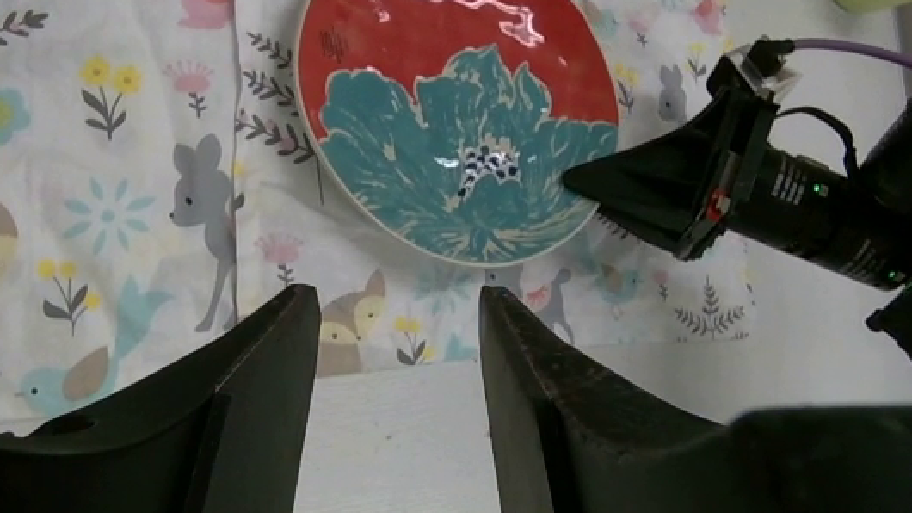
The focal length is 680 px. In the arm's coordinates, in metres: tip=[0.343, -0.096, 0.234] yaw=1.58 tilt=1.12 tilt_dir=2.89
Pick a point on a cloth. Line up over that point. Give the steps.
Cloth: pixel (93, 59)
Spot straight below the gripper: (201, 321)
Error right in the picture ~ -0.060 m
Error up in the picture ~ 0.126 m
Picture right, in the arm's axes = (cos(yaw), sin(yaw)) = (cos(1.58), sin(1.58)) = (-0.009, 1.000)
Picture up, in the arm's axes = (-sin(yaw), cos(yaw)) = (-1.000, -0.009)
Move = error right * picture right + error up * picture up = -0.060 * (-0.009, 1.000) + 0.126 * (-1.000, -0.009) = (-0.125, -0.061) m
New position = tip + move = (0.343, -0.096) + (-0.125, -0.061) = (0.218, -0.157) m
Length of the move = sqrt((-0.125)**2 + (-0.061)**2) = 0.139 m
Lined up before moving (within 0.02 m)? 0.139 >= 0.02, so no
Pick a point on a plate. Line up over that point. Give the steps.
Plate: pixel (456, 86)
Spot straight below the gripper: (201, 321)
Error right in the picture ~ 0.142 m
Error up in the picture ~ 0.144 m
Picture right, in the arm's axes = (cos(yaw), sin(yaw)) = (cos(1.58), sin(1.58)) = (-0.009, 1.000)
Picture up, in the arm's axes = (-sin(yaw), cos(yaw)) = (-1.000, -0.009)
Move = error right * picture right + error up * picture up = 0.142 * (-0.009, 1.000) + 0.144 * (-1.000, -0.009) = (-0.145, 0.141) m
New position = tip + move = (0.343, -0.096) + (-0.145, 0.141) = (0.198, 0.045) m
Length of the move = sqrt((-0.145)**2 + 0.141**2) = 0.202 m
Lined up before moving (within 0.02 m)? 0.202 >= 0.02, so no
